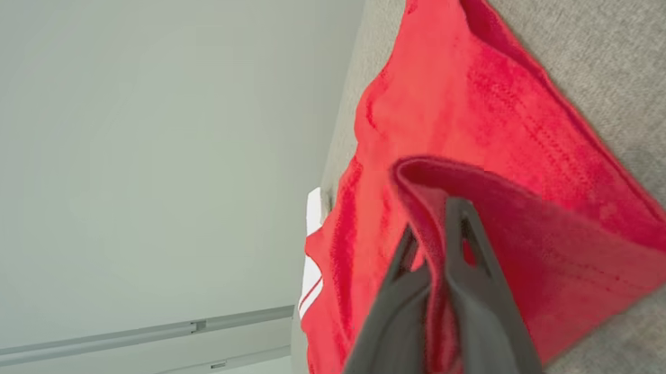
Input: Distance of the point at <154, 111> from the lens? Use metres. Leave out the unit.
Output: 0.716
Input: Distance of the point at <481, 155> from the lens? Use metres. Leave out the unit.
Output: 0.165
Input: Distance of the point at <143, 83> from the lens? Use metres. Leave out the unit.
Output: 0.679
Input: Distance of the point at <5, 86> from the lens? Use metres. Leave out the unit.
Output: 0.645
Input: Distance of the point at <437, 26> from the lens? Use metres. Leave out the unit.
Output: 0.186
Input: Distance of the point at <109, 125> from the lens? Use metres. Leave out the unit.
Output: 0.721
